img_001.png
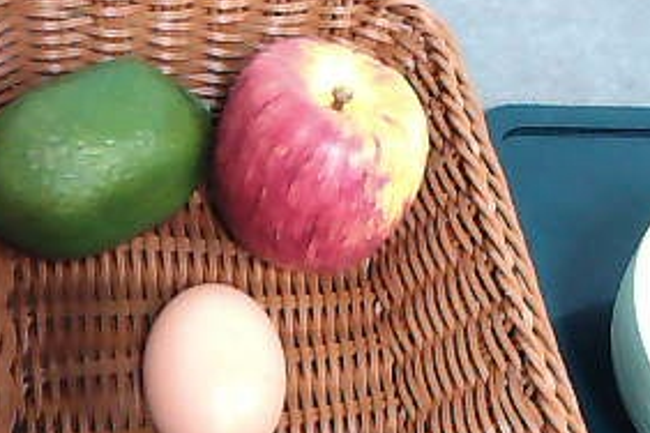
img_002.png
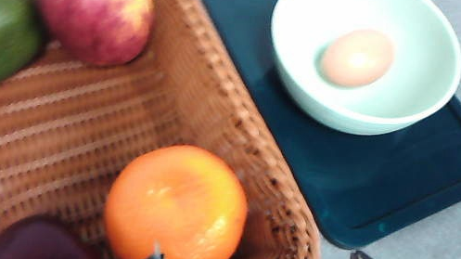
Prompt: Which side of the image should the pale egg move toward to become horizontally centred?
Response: Left.

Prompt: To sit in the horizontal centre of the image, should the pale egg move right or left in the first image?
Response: Right.

